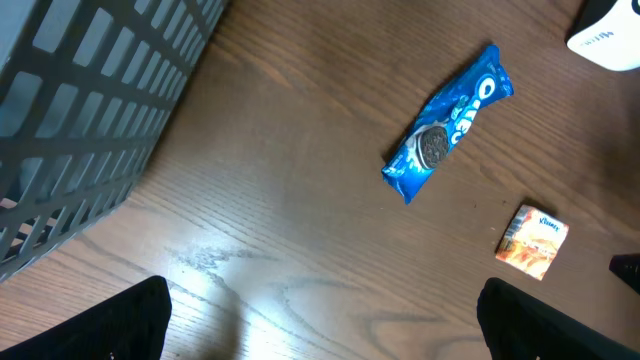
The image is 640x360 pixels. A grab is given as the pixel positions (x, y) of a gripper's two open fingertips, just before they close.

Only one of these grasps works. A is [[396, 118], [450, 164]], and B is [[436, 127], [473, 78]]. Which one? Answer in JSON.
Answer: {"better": "A", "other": "too_narrow"}

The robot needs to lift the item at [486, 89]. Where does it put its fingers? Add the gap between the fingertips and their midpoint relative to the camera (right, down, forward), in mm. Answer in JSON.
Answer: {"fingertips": [[407, 112], [452, 156]], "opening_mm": 74, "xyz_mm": [124, -53, 370]}

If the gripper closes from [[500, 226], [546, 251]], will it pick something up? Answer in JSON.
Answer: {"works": true}

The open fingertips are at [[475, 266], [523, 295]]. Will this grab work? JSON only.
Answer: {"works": false, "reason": "misses"}

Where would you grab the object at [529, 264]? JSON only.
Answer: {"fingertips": [[505, 269], [532, 203]]}

